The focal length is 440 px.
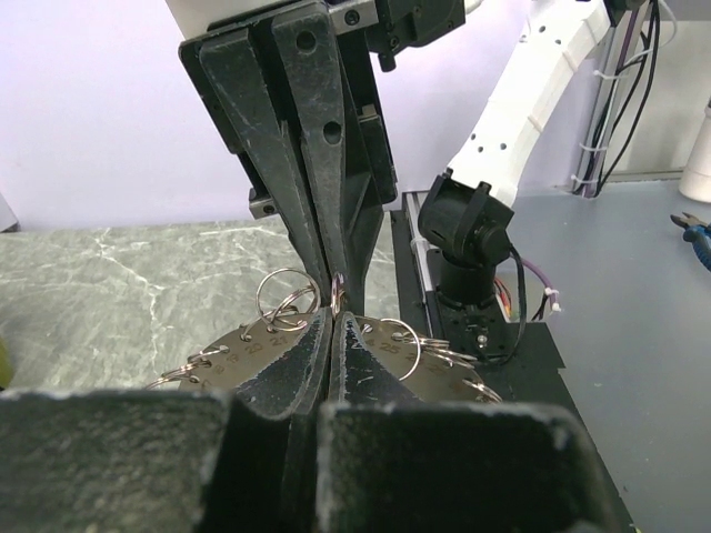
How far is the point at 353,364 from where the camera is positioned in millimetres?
96

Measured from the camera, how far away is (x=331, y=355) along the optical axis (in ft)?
0.34

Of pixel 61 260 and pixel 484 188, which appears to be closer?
pixel 484 188

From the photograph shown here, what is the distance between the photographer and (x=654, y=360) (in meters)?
0.43

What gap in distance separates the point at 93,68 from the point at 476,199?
0.60 meters

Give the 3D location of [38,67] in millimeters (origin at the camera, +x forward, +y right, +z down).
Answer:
(640, -470, -301)

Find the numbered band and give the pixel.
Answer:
[239, 350]

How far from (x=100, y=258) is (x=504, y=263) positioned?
23.58 inches

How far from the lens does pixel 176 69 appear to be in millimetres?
640

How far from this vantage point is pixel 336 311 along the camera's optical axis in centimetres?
15.3

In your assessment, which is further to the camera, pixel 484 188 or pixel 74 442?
pixel 484 188

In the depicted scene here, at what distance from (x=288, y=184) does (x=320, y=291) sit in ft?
0.14

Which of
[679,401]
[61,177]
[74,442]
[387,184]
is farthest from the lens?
[61,177]

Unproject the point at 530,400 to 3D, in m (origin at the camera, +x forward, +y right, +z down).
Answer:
(0.400, 0.163, 0.121)

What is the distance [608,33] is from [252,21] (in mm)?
624

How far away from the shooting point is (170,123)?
2.258ft

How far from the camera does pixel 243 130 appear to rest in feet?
0.55

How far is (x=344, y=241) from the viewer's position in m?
0.17
